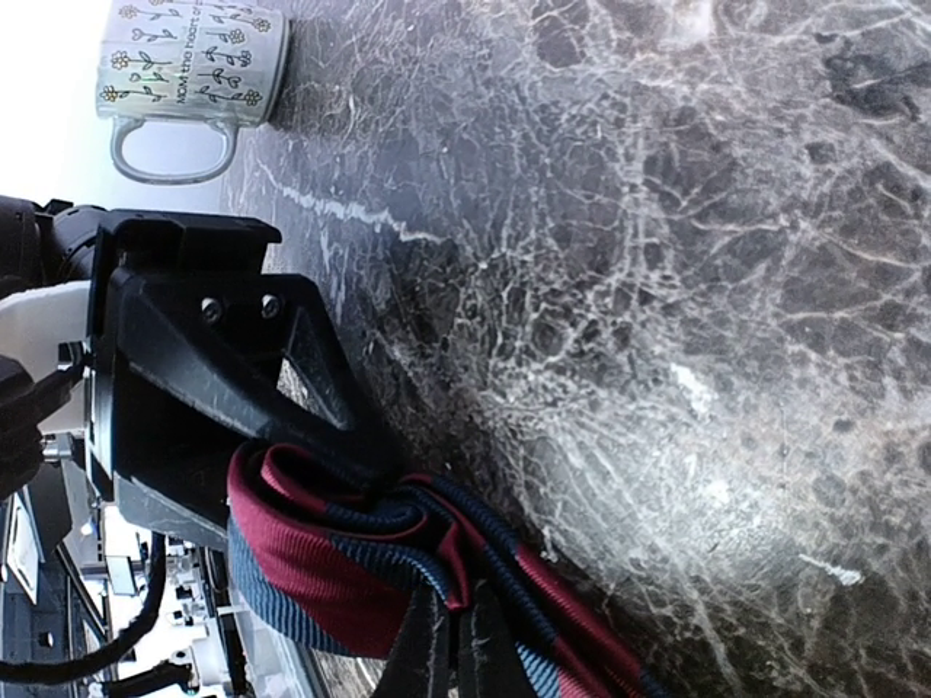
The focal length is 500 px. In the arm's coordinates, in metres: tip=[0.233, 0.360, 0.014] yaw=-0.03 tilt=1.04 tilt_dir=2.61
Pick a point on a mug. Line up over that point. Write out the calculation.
Mug: pixel (182, 66)
Where the gripper would land: (453, 602)
Offset right in the picture ~ -0.204 m
Offset up in the picture ~ 0.216 m
Picture right, in the arm's axes = (cos(yaw), sin(yaw)) = (cos(-0.03), sin(-0.03)) = (1.000, -0.030)
Picture up, in the arm's axes = (-sin(yaw), cos(yaw)) = (0.030, 1.000)
Move = offset right * picture right + offset up * picture up = -0.204 * (1.000, -0.030) + 0.216 * (0.030, 1.000) = (-0.198, 0.222) m
Target = tip + move = (0.233, 0.360) + (-0.198, 0.222) = (0.035, 0.582) m
Length of the move = sqrt((-0.198)**2 + 0.222**2) = 0.297 m
Lined up before moving (within 0.02 m)? 0.297 >= 0.02, so no
